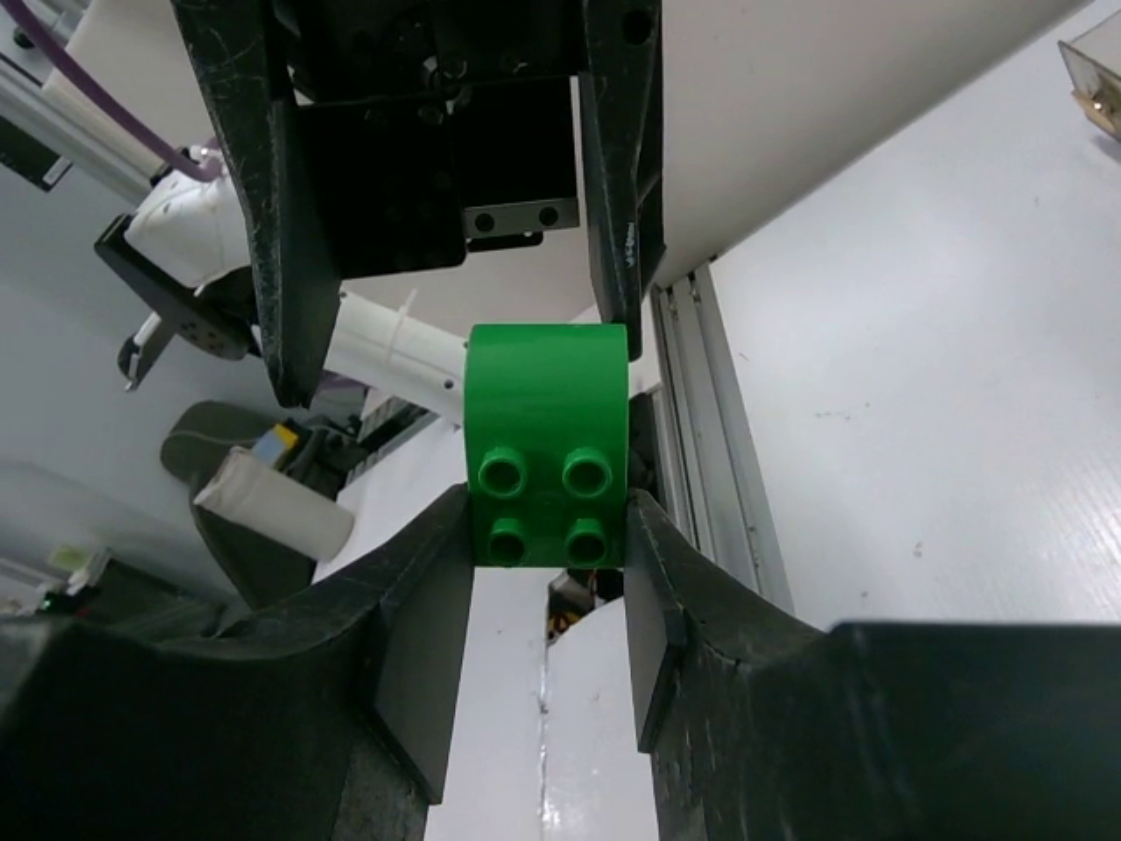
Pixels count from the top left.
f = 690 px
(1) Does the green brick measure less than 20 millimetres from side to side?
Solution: No.
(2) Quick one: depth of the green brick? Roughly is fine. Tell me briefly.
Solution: The green brick sits about 135 millimetres away.
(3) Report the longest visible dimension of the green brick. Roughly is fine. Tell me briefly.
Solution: My estimate is 49 millimetres.
